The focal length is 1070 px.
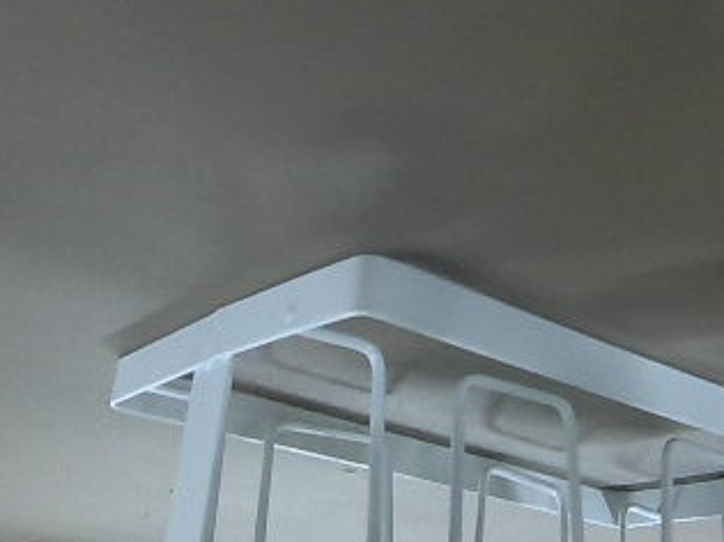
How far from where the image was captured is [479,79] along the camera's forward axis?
6.61 inches

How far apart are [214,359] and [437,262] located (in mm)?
70

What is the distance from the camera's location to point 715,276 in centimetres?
23.1

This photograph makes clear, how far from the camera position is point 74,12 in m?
0.17

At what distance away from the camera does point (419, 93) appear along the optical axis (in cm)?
17.5

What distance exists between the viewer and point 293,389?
1.138 feet

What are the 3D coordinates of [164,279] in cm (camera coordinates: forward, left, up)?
(26.7, 4.8, -0.2)

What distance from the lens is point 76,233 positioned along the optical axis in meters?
0.25

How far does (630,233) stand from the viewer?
215mm

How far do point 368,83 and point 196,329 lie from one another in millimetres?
134

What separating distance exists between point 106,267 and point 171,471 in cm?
24.6

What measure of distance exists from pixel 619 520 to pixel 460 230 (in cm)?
23.5

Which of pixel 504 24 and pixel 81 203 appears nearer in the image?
pixel 504 24

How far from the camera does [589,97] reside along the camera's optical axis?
169 mm

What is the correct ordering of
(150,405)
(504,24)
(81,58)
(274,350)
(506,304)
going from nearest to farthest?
1. (504,24)
2. (81,58)
3. (506,304)
4. (274,350)
5. (150,405)

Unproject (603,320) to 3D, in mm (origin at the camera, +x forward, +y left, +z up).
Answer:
(262, -60, -12)

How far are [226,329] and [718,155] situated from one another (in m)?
0.14

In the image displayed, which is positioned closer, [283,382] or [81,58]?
[81,58]

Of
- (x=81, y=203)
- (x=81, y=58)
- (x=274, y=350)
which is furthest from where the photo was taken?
(x=274, y=350)

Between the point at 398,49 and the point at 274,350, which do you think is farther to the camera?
the point at 274,350

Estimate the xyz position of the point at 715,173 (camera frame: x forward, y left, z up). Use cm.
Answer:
(18.7, -6.4, 1.7)

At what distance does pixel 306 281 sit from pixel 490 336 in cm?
4.5

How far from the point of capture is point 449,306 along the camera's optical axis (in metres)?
0.24
